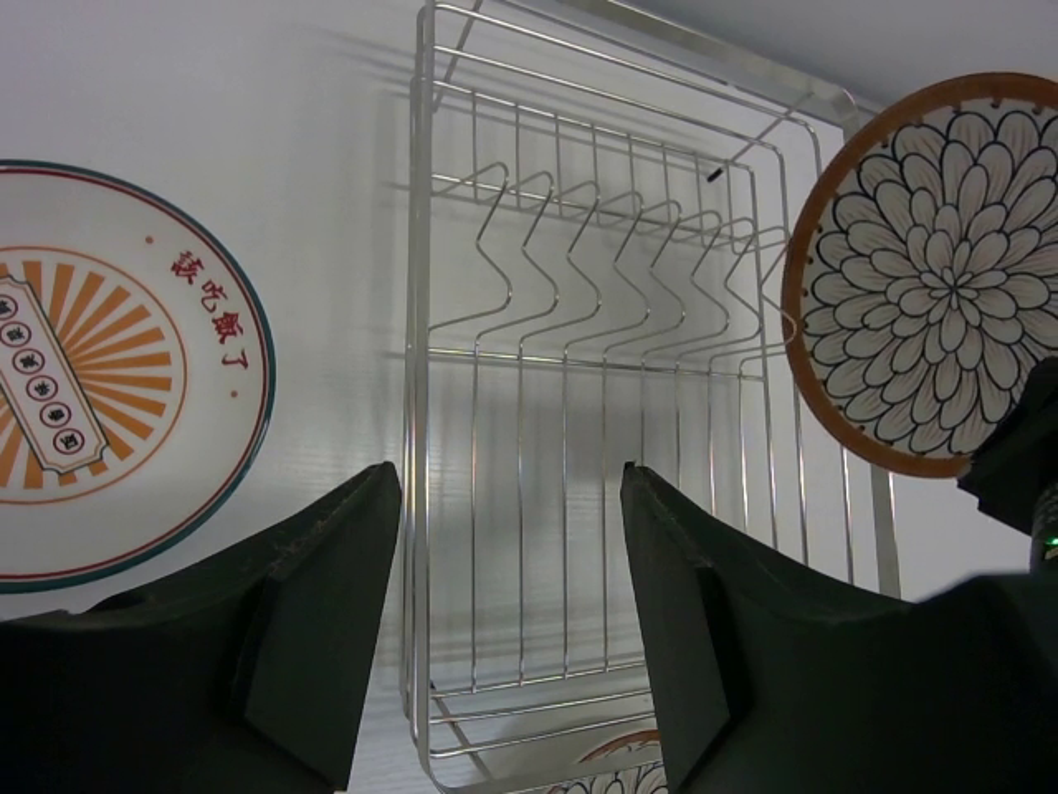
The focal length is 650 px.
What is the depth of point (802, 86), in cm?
58.3
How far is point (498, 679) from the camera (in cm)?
38.8
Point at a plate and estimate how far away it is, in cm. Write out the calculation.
Location: (138, 359)
Edges: (137, 187), (137, 563)
Size in pixels = 563 - 187 = 376 px
Physical size ≈ 19.2 cm
Distance from the camera = focal length * physical size / size in pixels = 650 * 19.2 / 376 = 33.2 cm
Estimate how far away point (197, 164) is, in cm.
35.2
